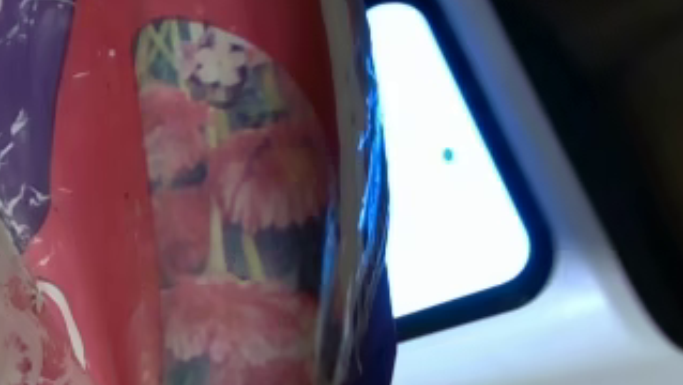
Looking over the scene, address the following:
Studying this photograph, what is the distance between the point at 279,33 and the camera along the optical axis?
6.8cm

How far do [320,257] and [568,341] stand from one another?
0.362ft

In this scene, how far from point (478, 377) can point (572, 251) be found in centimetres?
4.3

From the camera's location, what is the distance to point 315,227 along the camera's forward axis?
68 millimetres

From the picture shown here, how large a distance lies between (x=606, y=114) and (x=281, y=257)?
0.580 feet

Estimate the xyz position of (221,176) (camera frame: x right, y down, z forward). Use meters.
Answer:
(-0.012, -0.002, 0.067)

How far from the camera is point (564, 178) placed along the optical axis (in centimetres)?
16.3

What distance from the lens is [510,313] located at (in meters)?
0.157

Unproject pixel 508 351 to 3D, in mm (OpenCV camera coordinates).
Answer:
(37, 36, 166)

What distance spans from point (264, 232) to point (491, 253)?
0.100 meters

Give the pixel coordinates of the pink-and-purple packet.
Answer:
(170, 161)

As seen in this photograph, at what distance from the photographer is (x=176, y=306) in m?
0.066

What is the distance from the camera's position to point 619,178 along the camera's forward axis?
21.5 cm

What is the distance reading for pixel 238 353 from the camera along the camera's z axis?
0.065 metres

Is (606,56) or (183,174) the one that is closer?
(183,174)

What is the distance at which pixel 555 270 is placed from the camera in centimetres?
15.3

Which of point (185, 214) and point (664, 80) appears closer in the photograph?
point (185, 214)

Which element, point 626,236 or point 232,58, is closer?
point 232,58
